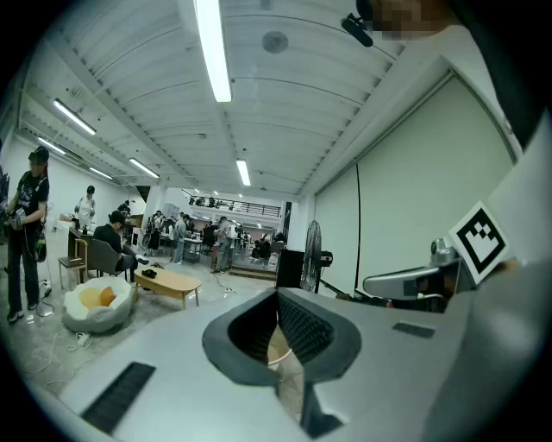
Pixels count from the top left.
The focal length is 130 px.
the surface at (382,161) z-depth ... 1.34 metres
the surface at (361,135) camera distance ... 1.43 metres
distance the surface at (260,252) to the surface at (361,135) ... 5.45 metres
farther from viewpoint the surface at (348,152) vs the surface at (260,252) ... the surface at (260,252)
